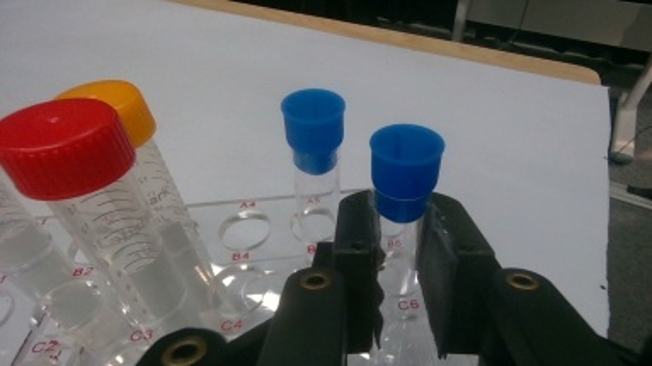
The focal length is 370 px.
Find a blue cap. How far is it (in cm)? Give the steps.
Location: (312, 106)
Opposite edges: (313, 89), (313, 174)
Span in pixels = 174 − 89 = 85 px
Physical span ≈ 2.0 cm
Depth = focal length × physical span / span in pixels = 370 × 2.0 / 85 = 8.7 cm
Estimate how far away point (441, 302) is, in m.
0.079
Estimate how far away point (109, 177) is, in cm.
7.3
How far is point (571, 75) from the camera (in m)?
0.416
